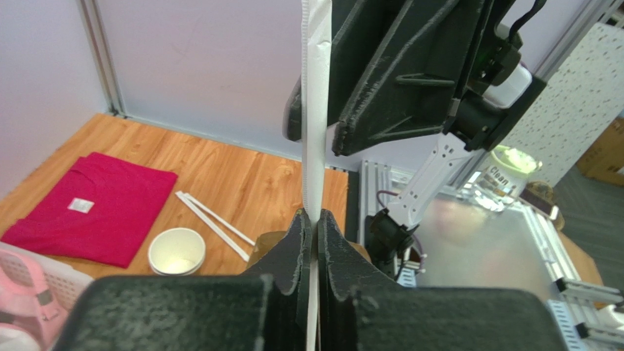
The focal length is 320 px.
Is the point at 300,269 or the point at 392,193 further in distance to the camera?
the point at 392,193

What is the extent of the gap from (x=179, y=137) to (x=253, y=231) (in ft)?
1.190

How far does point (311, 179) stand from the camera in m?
0.119

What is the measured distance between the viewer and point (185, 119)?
929mm

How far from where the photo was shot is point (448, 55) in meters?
0.150

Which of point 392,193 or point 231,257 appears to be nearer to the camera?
point 231,257

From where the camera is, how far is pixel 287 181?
0.839 metres

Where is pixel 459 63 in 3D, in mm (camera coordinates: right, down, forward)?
(70, -53, 150)

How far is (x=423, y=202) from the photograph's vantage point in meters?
0.581

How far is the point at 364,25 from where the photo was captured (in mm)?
137

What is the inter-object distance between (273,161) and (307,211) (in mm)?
760

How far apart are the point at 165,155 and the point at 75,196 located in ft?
0.706

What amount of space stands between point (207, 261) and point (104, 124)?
49.9cm

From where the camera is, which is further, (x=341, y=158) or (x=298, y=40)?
(x=341, y=158)

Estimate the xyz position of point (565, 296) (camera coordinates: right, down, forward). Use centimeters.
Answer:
(61.4, 29.4, 75.0)

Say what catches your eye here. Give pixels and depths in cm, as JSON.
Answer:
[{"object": "wrapped straw", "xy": [317, 109], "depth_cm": 10.6}, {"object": "folded red cloth", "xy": [94, 212], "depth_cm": 64.4}]

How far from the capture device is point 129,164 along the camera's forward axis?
2.458 feet

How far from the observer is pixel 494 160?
856 mm
